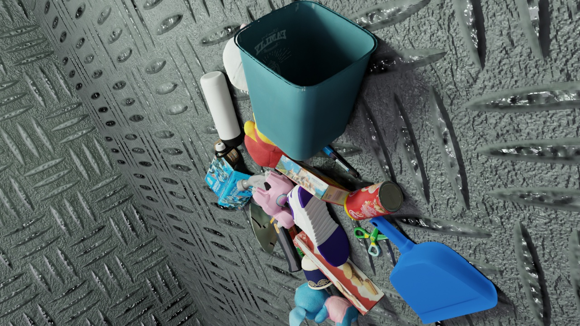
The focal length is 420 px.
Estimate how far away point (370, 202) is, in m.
0.85
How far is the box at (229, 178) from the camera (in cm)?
137.2
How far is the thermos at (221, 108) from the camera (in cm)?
118.0
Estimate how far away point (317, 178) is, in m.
0.93
